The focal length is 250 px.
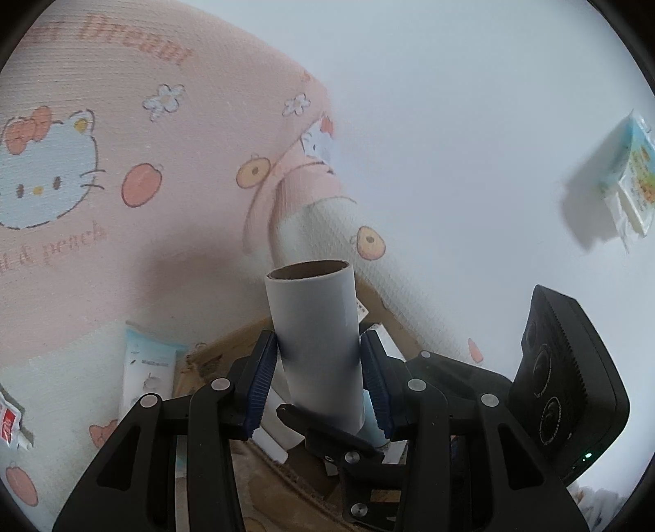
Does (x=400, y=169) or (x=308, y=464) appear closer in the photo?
(x=308, y=464)

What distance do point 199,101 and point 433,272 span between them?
467 mm

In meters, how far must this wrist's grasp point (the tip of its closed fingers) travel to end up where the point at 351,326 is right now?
0.022

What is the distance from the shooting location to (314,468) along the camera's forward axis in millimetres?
267

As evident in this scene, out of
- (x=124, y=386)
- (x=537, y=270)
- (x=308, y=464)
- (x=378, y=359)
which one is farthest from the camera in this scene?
(x=537, y=270)

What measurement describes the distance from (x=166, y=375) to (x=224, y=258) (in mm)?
244

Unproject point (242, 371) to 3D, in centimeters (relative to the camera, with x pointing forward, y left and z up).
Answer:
(8.7, 3.2, -3.8)

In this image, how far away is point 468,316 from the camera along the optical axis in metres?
0.416

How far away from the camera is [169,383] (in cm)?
23.5

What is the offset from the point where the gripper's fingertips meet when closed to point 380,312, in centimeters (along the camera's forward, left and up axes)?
(26.3, -8.9, -3.1)

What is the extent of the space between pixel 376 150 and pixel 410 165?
0.247 ft

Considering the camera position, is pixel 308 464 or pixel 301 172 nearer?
pixel 308 464

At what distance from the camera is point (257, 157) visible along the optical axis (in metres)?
0.395

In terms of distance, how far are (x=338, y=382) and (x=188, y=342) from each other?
32.6 centimetres

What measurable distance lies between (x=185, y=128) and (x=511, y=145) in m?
0.586

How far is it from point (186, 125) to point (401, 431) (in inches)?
15.59

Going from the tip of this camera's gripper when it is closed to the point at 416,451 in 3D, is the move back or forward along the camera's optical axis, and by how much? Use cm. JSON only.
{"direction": "back", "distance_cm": 8.0}

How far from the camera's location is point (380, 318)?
1.285 ft

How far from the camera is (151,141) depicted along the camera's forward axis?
0.809ft

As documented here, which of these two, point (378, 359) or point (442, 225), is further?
point (442, 225)

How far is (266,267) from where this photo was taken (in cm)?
47.4

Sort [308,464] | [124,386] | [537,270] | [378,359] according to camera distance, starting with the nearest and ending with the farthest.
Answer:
1. [378,359]
2. [124,386]
3. [308,464]
4. [537,270]

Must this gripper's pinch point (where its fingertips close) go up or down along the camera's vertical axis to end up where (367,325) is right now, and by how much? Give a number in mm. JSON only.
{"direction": "down", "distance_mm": 53}

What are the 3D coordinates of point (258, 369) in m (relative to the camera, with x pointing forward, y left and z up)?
(0.089, 0.025, -0.038)

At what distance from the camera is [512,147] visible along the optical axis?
0.359 meters

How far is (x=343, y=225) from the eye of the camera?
0.400 m

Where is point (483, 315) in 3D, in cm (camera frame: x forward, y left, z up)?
(43.3, -32.2, -9.1)
